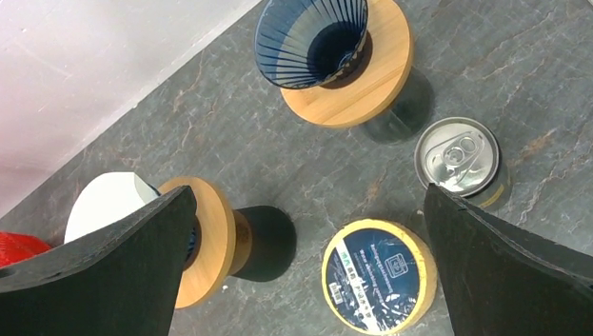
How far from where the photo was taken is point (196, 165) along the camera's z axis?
1.965 ft

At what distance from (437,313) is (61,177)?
0.705 m

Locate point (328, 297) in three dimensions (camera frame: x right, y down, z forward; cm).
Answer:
(3.3, 12.8, 41.1)

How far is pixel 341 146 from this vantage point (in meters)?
0.478

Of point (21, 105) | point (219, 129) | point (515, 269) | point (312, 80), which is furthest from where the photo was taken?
point (21, 105)

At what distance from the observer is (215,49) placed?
62.4cm

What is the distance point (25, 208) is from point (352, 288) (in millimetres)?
733

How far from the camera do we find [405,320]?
36.8cm

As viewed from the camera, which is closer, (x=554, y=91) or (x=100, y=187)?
(x=100, y=187)

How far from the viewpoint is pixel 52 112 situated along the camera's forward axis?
2.238ft

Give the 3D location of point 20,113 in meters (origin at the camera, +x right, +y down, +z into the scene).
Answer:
(-0.435, -0.086, 0.659)

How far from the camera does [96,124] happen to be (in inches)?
29.16

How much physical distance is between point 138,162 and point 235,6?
0.291 metres

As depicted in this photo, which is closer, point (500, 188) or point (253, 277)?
point (500, 188)

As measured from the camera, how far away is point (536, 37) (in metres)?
0.383

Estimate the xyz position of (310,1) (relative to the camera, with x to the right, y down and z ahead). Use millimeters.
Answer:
(11, -130, 313)

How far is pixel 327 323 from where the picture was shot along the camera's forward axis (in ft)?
1.474

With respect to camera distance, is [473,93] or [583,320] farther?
[473,93]

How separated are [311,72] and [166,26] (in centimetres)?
36.0

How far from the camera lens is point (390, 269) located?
38.2cm

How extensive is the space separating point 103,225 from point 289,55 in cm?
19.7

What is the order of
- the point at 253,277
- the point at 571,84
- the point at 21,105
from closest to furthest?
the point at 571,84 → the point at 253,277 → the point at 21,105

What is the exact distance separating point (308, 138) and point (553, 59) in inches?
10.72
